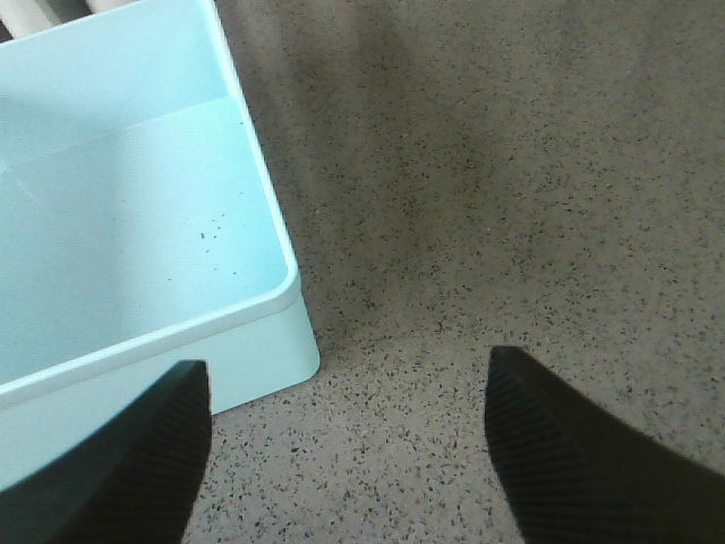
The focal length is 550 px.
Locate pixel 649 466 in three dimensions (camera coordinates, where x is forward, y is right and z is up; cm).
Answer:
(7.2, 3.7, -2.8)

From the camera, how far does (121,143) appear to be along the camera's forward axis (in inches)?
19.29

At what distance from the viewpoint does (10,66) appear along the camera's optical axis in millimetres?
436

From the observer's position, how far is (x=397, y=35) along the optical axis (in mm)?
529

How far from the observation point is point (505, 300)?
340 mm

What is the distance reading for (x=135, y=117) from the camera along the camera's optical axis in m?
0.499

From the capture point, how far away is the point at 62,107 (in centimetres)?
47.3

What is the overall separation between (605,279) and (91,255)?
1.167 feet

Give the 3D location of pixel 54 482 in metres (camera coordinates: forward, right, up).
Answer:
(0.072, -0.040, -0.030)

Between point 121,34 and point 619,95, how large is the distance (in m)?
0.393

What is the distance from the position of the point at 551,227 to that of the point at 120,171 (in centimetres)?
34.6

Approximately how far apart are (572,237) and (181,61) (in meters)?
0.346

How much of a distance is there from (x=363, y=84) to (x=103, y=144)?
0.772 feet

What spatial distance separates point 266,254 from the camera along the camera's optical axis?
1.272ft

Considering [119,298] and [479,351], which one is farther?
[119,298]

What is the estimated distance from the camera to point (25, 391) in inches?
9.43

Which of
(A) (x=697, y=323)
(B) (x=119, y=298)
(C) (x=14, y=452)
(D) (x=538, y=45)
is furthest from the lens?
(D) (x=538, y=45)

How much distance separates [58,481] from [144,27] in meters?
0.448

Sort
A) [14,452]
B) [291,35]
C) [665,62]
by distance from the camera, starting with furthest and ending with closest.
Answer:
[291,35]
[665,62]
[14,452]

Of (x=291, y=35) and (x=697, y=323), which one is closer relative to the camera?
(x=697, y=323)

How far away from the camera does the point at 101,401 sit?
267 millimetres

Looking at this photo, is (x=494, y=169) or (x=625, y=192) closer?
(x=625, y=192)

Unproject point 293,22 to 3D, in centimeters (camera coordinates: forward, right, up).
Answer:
(57.4, -7.1, 23.1)
